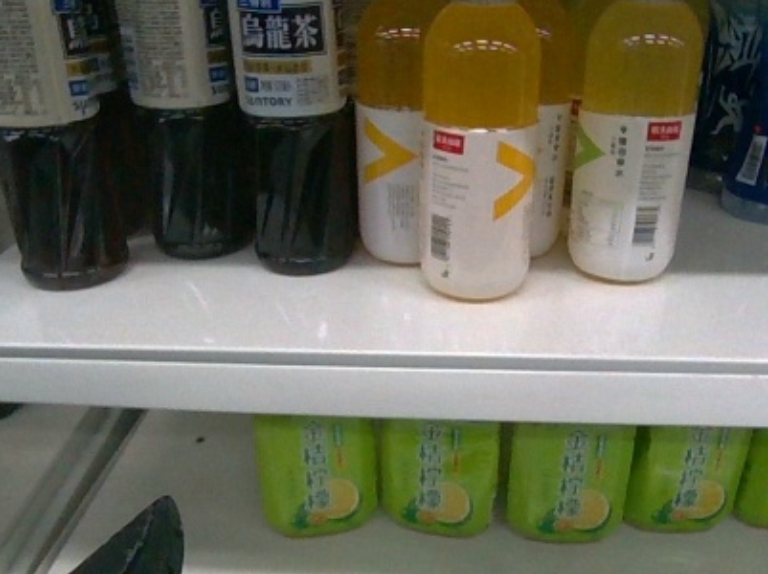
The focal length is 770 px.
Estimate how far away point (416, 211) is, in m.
0.463
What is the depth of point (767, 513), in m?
0.626
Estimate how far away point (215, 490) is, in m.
0.685
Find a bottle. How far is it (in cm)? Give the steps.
Position in the image: (481, 44)
Endpoints: (426, 122), (537, 125)
Span in the image = √((537 - 426)² + (125 - 122)²) = 111 px
Physical span ≈ 5.8 cm
Depth = focal length · physical span / span in the image = 770 · 5.8 / 111 = 40.2 cm
